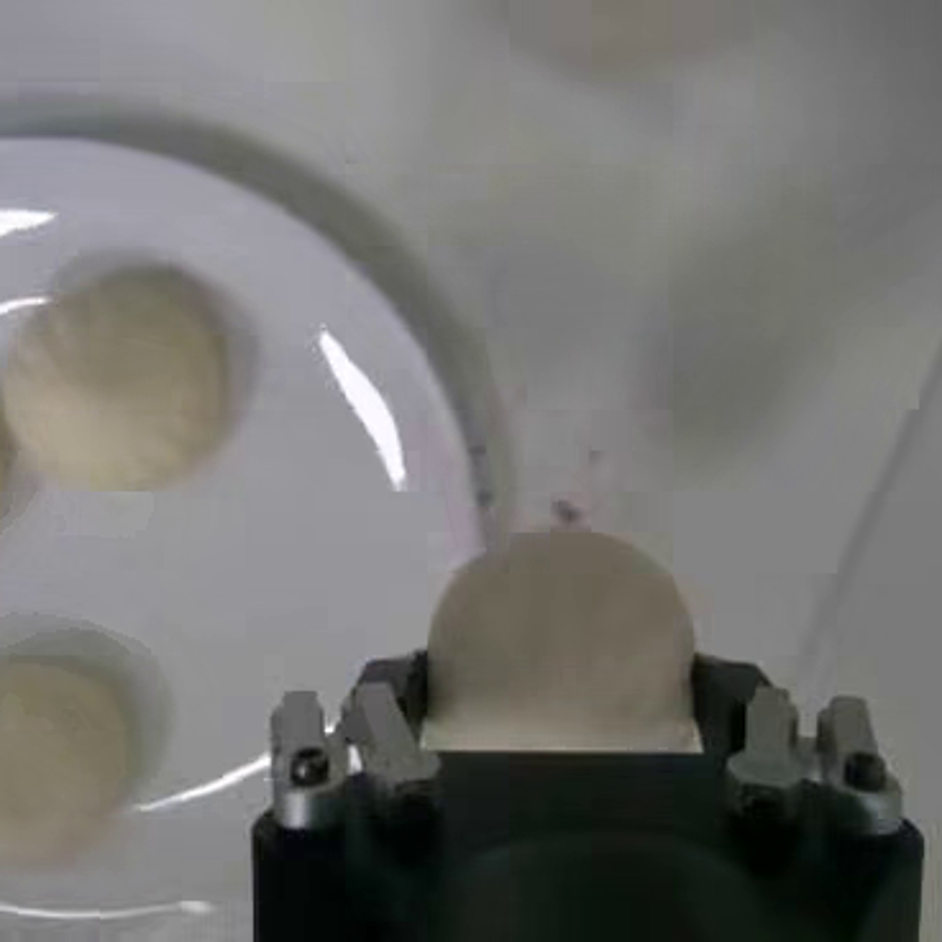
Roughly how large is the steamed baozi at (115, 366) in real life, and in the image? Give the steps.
Actual size ≈ 8.4 cm
Edge pixels: (102, 274), (133, 490)
Size in pixels = √((133 − 102)² + (490 − 274)²) = 218 px
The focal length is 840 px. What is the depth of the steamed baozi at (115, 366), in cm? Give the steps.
Distance = focal length × actual size / size in pixels = 840 × 8.4 / 218 = 32.4 cm
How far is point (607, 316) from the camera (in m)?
0.39
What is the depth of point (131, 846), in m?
0.37
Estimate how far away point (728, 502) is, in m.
0.42
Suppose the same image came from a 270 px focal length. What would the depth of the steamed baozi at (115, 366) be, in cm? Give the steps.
Distance = focal length × actual size / size in pixels = 270 × 8.4 / 218 = 10.4 cm
